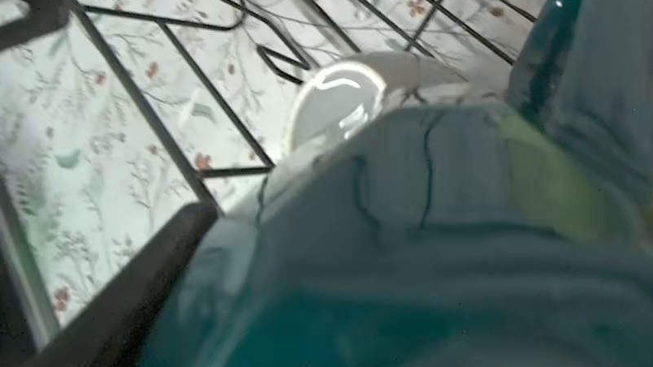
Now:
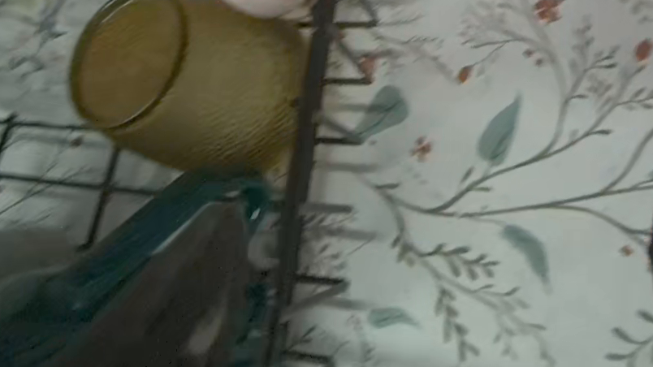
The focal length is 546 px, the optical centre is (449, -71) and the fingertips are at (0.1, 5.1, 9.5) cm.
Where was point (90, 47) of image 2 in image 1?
out of view
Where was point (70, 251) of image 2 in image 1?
[477, 96]
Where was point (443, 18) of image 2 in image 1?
out of view
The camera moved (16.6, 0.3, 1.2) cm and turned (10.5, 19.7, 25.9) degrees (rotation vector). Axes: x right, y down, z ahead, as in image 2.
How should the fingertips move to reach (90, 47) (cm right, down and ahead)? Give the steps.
Match in image 1: out of view, so can't triangulate
Depth by eye ~ 20.9 cm
Right of the camera ~ -13.8 cm
Down from the camera ~ 4.2 cm
From the fingertips = (right, down, depth) - fingertips = (-13.8, 4.2, 20.9) - (0.1, 5.1, 9.5) = (-13.9, -0.9, 11.4) cm
If I closed now, would that point be between the fingertips? no
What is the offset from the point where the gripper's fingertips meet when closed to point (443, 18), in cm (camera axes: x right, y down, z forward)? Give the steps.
Match in image 1: out of view, so can't triangulate
Depth by eye ~ 28.3 cm
Right of the camera ~ -0.3 cm
Down from the camera ~ 4.3 cm
From the fingertips = (right, down, depth) - fingertips = (-0.3, 4.3, 28.3) - (0.1, 5.1, 9.5) = (-0.4, -0.8, 18.8) cm
If I closed now, would that point be between the fingertips? no
